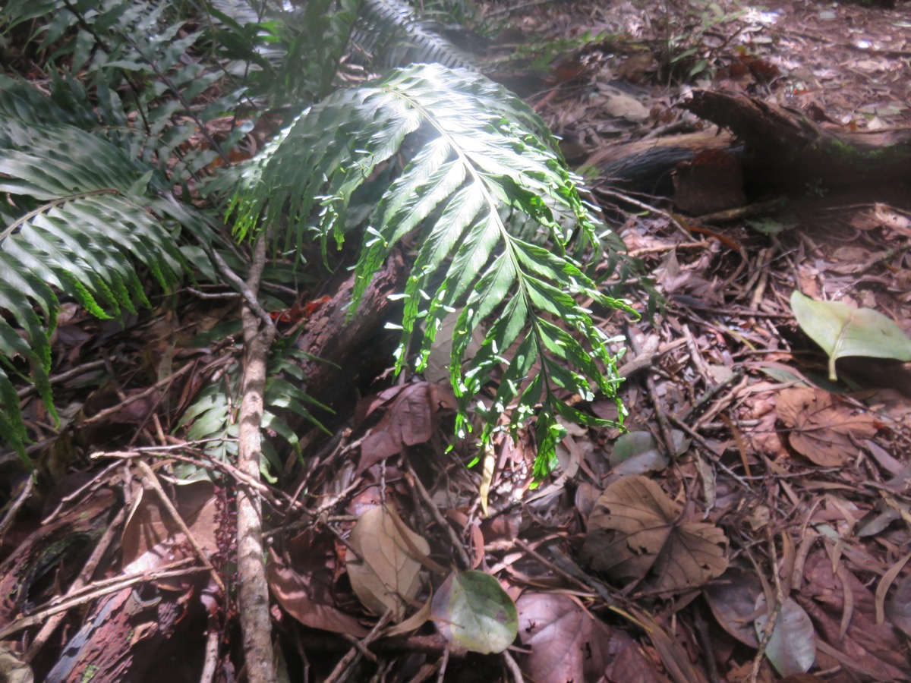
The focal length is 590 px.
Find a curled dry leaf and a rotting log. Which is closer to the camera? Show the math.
Curled dry leaf: at (651, 538), depth ~ 56.0 cm
Rotting log: at (351, 338), depth ~ 67.0 cm
Compare the depths: 56.0 < 67.0
Closer to the camera: curled dry leaf
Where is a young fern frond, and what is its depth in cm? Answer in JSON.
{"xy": [457, 232], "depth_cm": 47.1}
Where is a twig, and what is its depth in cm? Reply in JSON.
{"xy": [77, 583], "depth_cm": 47.7}
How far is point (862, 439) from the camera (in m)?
0.65
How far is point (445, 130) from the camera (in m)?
0.54
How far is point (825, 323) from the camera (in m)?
0.71
